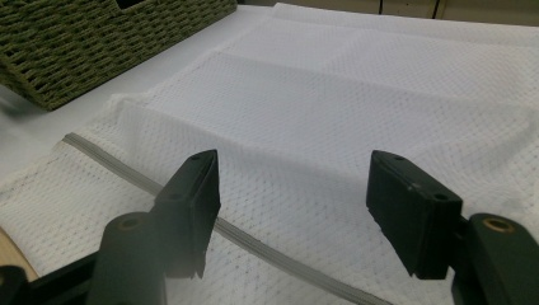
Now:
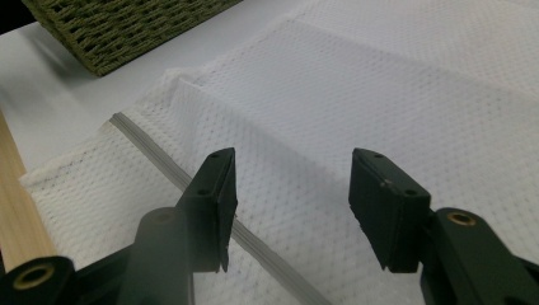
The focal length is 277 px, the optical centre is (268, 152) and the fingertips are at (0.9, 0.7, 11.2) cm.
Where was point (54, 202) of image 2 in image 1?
[12, 211]
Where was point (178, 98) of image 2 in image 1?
[124, 117]
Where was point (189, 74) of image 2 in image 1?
[133, 98]
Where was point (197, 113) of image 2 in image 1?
[141, 125]
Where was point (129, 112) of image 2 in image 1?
[80, 131]
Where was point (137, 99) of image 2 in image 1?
[87, 121]
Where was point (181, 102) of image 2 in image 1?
[126, 119]
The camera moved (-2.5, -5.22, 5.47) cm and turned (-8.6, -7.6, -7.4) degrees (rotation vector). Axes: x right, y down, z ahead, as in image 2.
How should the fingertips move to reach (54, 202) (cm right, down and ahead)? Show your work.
In image 1: (12, 211)
Lens distortion: small
With the camera's turn undone = (12, 211) rotated by (8.6, 7.6, 7.4) degrees = (73, 138)
Parallax in y = 138 - 202 = -64 px
Pixels from centre = 138 - 152 = -14 px
Depth = (focal length × move down - pixels from centre × move ahead) / parallax = (277 × (-5.22) - (-14) × 5.47) / (-64) = (-1445.94 - (-76.58)) / (-64) = -1369.36 / (-64) = 21.4 cm
Right of the camera ≈ -16.8 cm
Down from the camera ≈ 4.0 cm
From the fingertips = (right, down, depth) - fingertips = (-16.8, 4.0, 21.4) - (0.9, 0.7, 11.2) = (-17.7, 3.3, 10.2) cm
Would closing now pinch that exact spot? no
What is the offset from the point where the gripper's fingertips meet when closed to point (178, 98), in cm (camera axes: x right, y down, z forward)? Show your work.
In image 1: (124, 117)
Lens distortion: small
With the camera's turn undone = (124, 117) rotated by (8.6, 7.6, 7.4) degrees = (172, 61)
Parallax in y = 61 - 98 = -37 px
Pixels from centre = 61 - 152 = -91 px
Depth = (focal length × move down - pixels from centre × move ahead) / parallax = (277 × (-5.22) - (-91) × 5.47) / (-37) = (-1445.94 - (-497.77)) / (-37) = -948.17 / (-37) = 25.6 cm
Right of the camera = (x - centre x) × depth / focal length = (178 - 268) × 25.6 / 277 = -8.3 cm
Down from the camera = (y - centre y) × depth / focal length = (98 - 152) × 25.6 / 277 = -5.0 cm
From the fingertips = (right, down, depth) - fingertips = (-8.3, -5.0, 25.6) - (0.9, 0.7, 11.2) = (-9.2, -5.7, 14.4) cm
Would closing now pinch that exact spot? no
